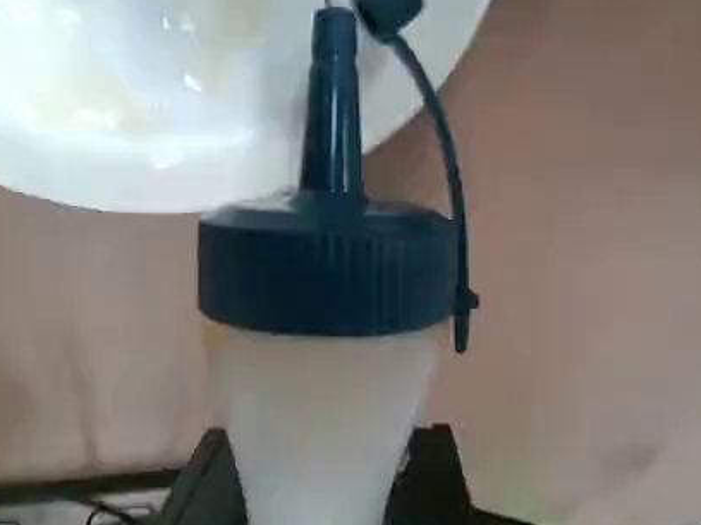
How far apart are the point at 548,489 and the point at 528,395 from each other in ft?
0.792

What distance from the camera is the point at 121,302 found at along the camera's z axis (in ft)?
0.982

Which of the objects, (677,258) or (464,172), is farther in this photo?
(677,258)

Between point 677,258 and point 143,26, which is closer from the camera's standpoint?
point 143,26

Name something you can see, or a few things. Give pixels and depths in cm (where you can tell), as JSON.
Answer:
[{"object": "ribbed dark blue cap", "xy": [323, 266], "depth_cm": 10.3}, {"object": "white plate", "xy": [76, 0], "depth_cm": 18.4}, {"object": "translucent pale-cream sauce bottle", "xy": [316, 465], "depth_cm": 11.1}, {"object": "small tethered stopper", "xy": [390, 0]}]

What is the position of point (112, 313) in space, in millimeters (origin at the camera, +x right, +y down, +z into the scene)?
(-108, 23, 306)

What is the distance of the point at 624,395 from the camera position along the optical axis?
0.484 m

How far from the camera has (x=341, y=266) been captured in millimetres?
103

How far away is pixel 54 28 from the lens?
18.8 centimetres

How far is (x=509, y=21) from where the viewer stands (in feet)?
0.702

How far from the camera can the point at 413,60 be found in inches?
7.52

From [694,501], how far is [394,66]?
2.625 feet

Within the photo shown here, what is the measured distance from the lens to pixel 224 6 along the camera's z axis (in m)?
0.191

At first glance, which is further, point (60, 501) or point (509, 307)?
point (60, 501)

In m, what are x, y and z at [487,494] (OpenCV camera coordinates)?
(0.128, 0.217, 0.620)

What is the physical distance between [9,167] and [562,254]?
243 millimetres

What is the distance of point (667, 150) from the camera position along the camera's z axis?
0.277 meters
